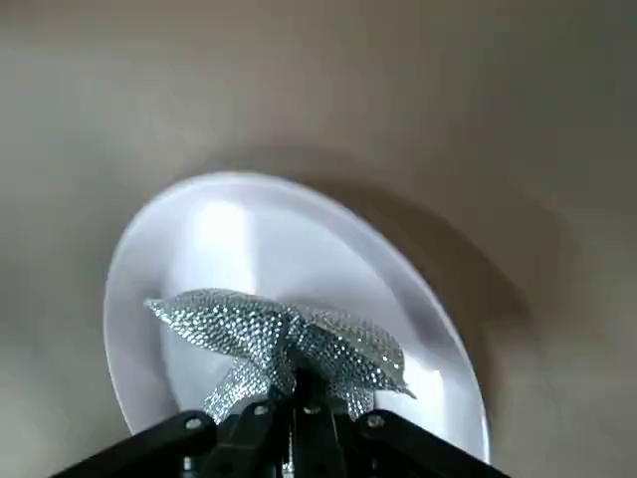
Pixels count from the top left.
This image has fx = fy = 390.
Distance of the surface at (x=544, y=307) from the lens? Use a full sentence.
The surface at (x=544, y=307) has a depth from the camera of 12.2 centimeters.
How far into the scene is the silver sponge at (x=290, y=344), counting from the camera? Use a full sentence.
The silver sponge at (x=290, y=344) appears at a camera distance of 13.1 centimeters.
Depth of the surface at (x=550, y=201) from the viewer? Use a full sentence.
The camera sees the surface at (x=550, y=201) at a depth of 11.6 centimeters.
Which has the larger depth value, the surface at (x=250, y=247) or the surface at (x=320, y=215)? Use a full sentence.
Seen from the camera, of the surface at (x=250, y=247) and the surface at (x=320, y=215) the further one is the surface at (x=250, y=247).
